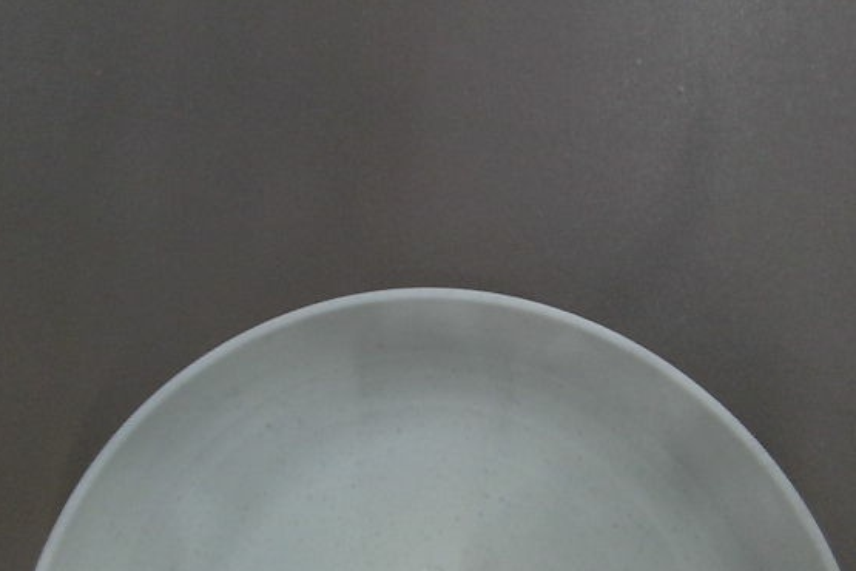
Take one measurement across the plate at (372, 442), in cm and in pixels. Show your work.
Real span: about 17.4 cm
Edges: (70, 500), (799, 500)
Apparent span = 799 - 70 = 729 px
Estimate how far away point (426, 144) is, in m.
0.21
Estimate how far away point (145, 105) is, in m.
0.22
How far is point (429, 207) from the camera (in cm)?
20.7
